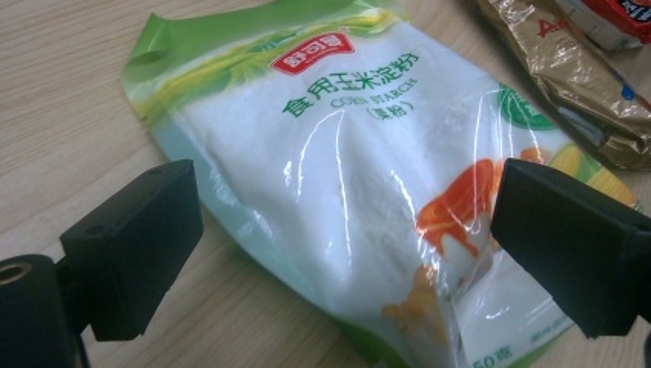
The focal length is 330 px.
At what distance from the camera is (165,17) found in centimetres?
16.2

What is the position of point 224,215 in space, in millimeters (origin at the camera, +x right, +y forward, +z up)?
(-31, 102, -10)

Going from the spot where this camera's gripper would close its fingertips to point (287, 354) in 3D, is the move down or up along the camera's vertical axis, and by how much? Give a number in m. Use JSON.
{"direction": "down", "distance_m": 0.060}

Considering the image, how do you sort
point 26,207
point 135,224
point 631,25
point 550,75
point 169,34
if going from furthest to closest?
point 631,25, point 550,75, point 169,34, point 26,207, point 135,224

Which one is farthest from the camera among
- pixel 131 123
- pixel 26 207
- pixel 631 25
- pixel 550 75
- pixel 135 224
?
pixel 631 25

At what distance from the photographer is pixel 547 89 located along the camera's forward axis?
22.0 cm

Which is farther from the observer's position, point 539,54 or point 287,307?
point 539,54

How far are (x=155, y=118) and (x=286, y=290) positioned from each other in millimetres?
83

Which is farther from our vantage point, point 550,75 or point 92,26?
point 550,75

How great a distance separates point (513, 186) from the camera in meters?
0.084

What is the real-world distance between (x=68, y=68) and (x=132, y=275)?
0.385 feet

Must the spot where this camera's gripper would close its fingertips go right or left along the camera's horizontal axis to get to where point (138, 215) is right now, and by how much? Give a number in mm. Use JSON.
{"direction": "left", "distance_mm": 41}

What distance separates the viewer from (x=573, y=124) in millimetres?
220

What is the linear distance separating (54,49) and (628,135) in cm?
30.6

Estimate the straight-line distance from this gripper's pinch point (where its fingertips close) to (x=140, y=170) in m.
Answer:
0.075

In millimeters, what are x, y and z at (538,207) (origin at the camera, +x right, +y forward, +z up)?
(49, 77, -5)

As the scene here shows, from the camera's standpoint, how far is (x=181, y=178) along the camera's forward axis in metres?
0.079

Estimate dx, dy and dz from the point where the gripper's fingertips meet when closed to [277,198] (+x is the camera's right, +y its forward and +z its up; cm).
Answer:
(-1.9, -0.8, -0.9)

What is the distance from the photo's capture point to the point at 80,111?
0.415 ft

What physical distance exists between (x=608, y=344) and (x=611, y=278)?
0.417ft

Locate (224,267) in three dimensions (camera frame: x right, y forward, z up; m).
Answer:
(-0.035, 0.115, -0.029)

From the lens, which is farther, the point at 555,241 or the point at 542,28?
the point at 542,28

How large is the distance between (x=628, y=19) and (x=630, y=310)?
0.310 m

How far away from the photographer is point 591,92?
21.4cm

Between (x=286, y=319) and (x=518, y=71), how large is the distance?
23.7cm

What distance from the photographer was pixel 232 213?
10.2 cm

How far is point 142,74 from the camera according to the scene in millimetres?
138
